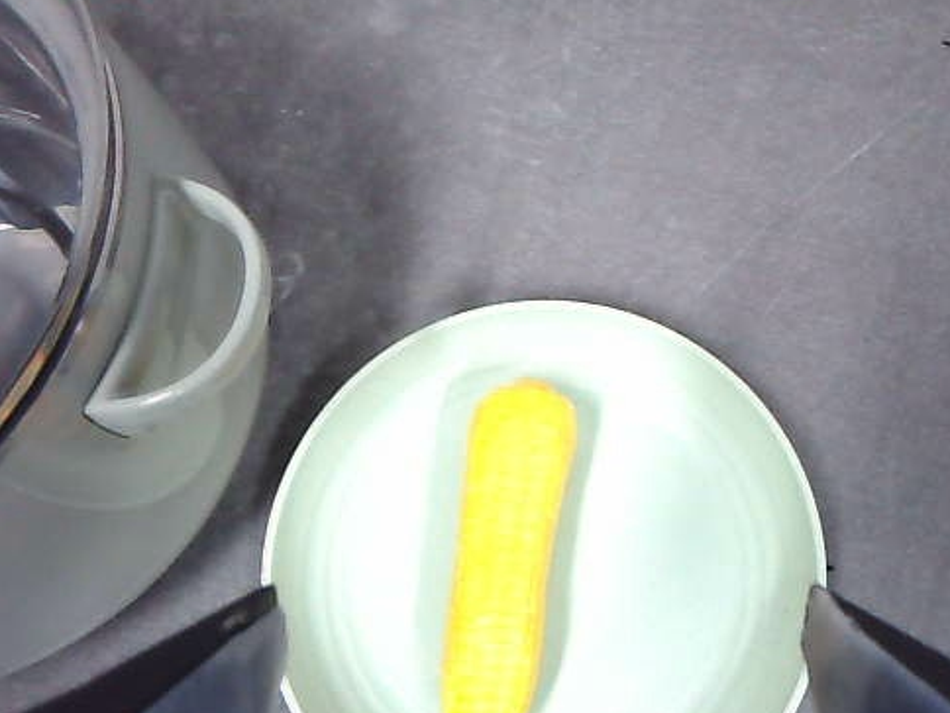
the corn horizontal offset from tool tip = 13 mm left
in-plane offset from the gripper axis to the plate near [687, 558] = 55 mm right, 93 mm down
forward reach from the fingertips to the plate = 182 mm
